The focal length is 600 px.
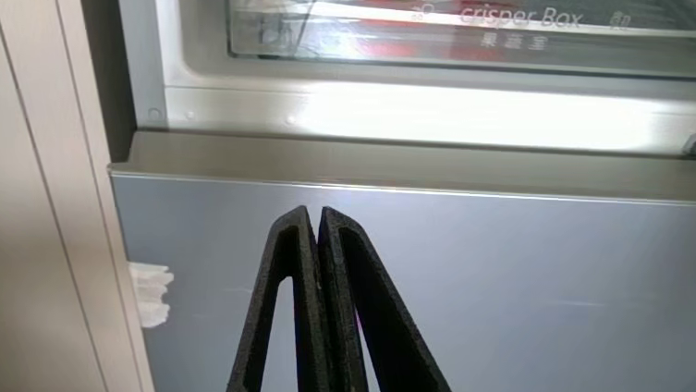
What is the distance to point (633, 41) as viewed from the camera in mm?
537

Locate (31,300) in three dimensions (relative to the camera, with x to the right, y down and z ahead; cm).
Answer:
(-37.3, 12.1, 65.0)

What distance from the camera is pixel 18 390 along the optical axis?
767 mm

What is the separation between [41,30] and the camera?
0.454 meters

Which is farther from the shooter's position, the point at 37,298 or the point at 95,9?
the point at 37,298

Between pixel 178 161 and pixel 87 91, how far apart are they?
0.112 metres

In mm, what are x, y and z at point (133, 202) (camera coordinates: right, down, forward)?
(-172, 4, 458)

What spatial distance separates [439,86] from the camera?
0.498m

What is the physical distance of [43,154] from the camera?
526 mm

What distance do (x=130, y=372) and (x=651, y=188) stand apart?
24.54 inches

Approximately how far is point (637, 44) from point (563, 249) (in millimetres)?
179

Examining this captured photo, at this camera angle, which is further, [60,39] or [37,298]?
[37,298]

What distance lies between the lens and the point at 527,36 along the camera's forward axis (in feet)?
1.741

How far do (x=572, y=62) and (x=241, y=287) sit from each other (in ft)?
1.099

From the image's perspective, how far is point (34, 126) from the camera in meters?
0.506

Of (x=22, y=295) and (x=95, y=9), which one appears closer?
(x=95, y=9)

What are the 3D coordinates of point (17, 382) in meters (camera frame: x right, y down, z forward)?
(-0.460, 0.258, 0.753)

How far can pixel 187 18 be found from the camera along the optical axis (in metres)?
0.451

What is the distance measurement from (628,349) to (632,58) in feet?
0.906

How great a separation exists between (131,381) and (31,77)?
0.449 m

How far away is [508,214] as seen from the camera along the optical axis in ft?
1.610
